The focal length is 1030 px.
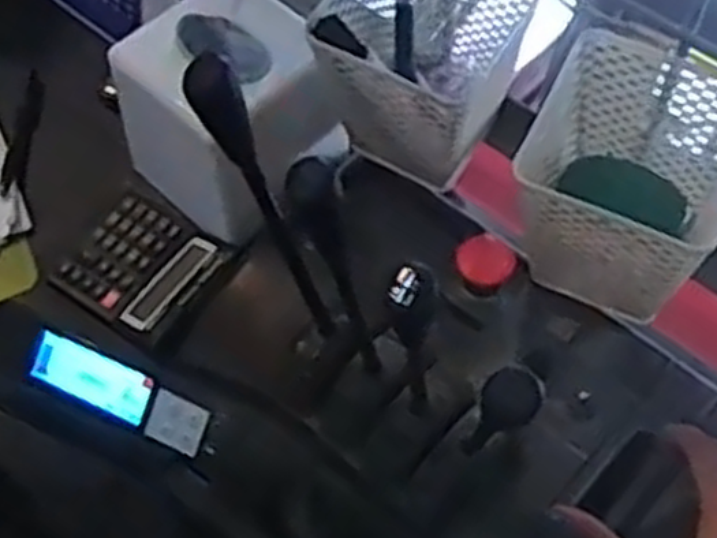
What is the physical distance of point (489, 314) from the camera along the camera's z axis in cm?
72.1

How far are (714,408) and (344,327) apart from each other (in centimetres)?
23.7

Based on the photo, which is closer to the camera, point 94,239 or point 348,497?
point 348,497

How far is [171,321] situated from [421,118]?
23.4 cm

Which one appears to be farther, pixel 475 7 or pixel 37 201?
pixel 37 201

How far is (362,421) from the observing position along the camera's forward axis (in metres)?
0.659

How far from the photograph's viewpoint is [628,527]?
0.627 metres

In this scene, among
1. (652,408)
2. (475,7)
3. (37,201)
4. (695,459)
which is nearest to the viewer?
(695,459)

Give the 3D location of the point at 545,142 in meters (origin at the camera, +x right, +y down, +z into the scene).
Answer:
(0.123, -0.084, 0.692)

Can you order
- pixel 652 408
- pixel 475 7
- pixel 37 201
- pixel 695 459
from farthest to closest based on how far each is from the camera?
pixel 37 201 → pixel 475 7 → pixel 652 408 → pixel 695 459

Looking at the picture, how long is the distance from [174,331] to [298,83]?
199mm

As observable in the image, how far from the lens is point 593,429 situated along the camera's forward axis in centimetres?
66.0

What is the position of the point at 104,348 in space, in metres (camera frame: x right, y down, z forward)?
(-0.190, 0.060, 0.757)

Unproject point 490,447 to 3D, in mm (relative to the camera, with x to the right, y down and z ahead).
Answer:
(79, 108, 634)

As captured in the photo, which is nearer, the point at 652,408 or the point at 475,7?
the point at 652,408

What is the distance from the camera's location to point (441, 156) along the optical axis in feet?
2.313

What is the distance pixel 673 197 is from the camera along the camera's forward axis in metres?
0.695

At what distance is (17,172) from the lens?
2.788 feet

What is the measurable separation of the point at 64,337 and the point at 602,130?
1.390 feet

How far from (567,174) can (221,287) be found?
256 mm

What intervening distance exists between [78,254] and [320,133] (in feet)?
0.696

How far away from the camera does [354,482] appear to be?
2.184 feet

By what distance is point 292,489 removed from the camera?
0.675 m
